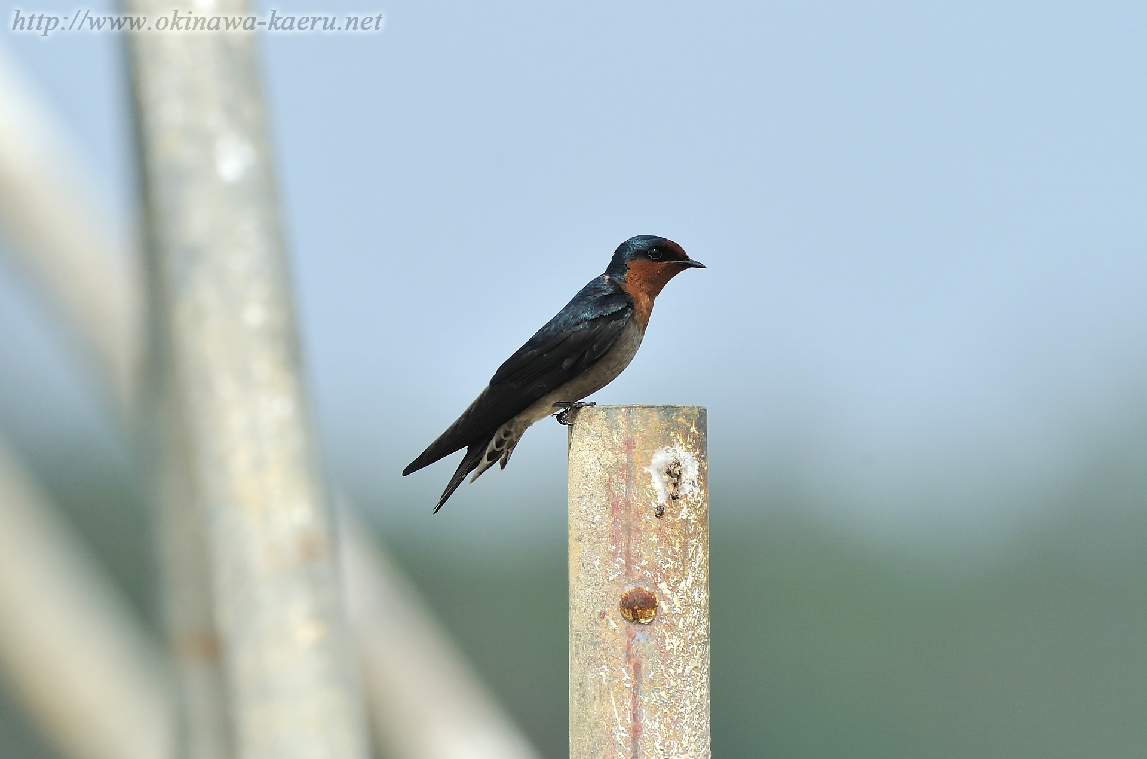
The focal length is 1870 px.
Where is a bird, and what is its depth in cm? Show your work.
Pixel: (561, 358)
Opposite edges: (435, 508), (680, 246)
Span in pixels = √((680 − 435)² + (508 − 246)²) = 359 px
Real span ≈ 14.0 cm
Depth = focal length × real span ÷ span in pixels = 1870 × 14.0 ÷ 359 = 72.9 cm
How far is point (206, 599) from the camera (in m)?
0.330
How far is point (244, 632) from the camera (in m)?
0.330
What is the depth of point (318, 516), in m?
0.332
